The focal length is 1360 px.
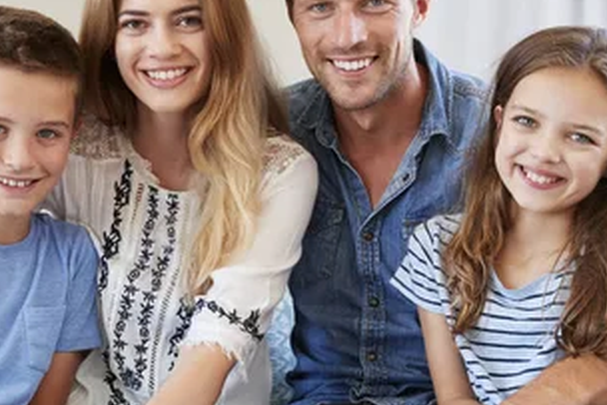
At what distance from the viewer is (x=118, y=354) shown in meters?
1.73

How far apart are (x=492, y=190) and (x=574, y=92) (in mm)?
169

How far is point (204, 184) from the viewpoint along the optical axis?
180cm

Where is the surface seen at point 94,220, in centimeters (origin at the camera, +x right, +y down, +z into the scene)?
(-28, 2, 179)

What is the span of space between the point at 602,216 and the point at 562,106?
151mm

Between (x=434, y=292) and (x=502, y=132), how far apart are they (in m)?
0.22

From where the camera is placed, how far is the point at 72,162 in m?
1.80

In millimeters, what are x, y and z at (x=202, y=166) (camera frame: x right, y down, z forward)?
(-131, -47, 1766)

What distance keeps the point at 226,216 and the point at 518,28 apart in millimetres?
1932

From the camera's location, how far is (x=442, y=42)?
3653 millimetres

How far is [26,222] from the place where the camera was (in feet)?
5.62

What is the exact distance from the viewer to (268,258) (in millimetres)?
1730

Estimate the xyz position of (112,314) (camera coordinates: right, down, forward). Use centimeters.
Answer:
(-24, 14, 173)

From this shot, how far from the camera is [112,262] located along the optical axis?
5.76 ft

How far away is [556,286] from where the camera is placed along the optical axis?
167cm

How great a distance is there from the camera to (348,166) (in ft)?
6.33

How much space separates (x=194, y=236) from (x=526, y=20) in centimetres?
193

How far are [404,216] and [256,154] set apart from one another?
0.26m
